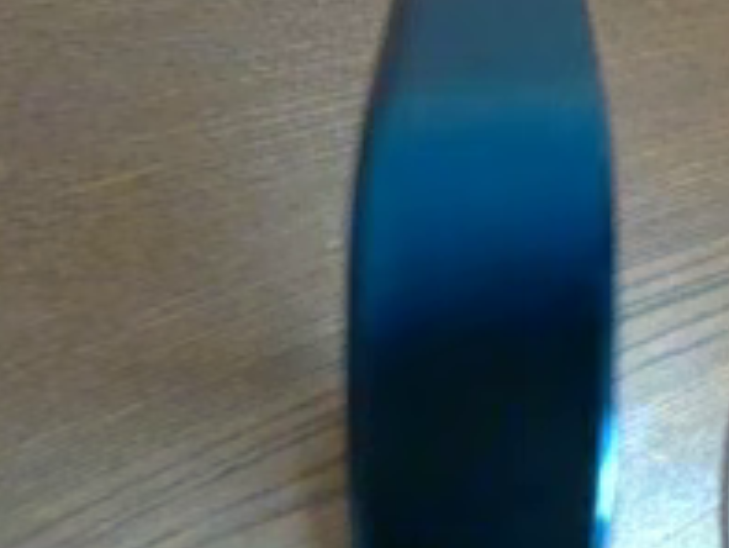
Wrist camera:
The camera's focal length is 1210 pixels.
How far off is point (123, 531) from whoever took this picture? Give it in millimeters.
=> 299 mm
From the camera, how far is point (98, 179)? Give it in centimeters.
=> 28.6 cm
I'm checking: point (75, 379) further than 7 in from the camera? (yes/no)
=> Yes
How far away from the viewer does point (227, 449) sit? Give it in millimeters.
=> 313 mm
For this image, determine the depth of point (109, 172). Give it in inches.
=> 11.3 in
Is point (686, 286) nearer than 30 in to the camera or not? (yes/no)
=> Yes
